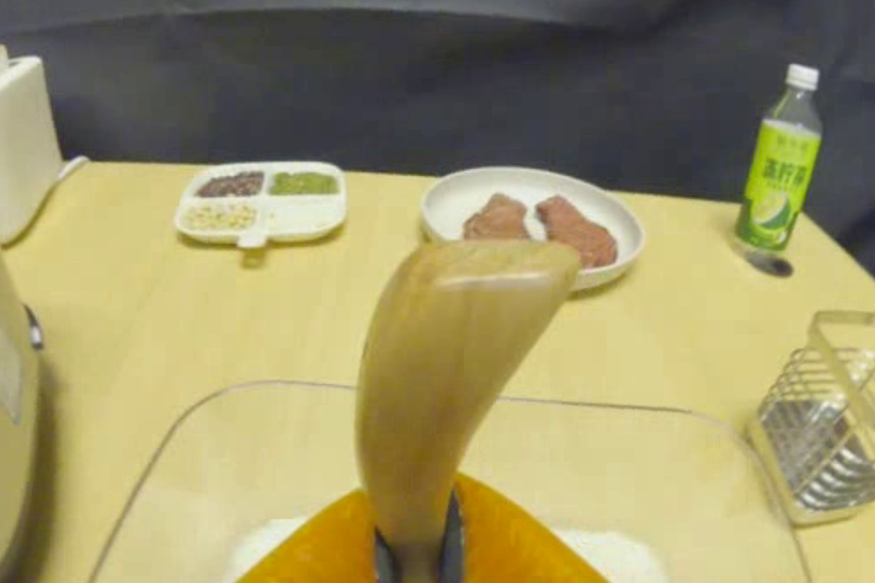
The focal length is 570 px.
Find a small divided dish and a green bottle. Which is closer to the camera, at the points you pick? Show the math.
Small divided dish: at (276, 198), depth ≈ 53.4 cm
Green bottle: at (783, 166), depth ≈ 44.2 cm
Depths: 44.2 < 53.4
Answer: green bottle
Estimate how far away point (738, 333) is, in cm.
39.3
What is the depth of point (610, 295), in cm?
43.7
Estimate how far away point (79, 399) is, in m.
0.309
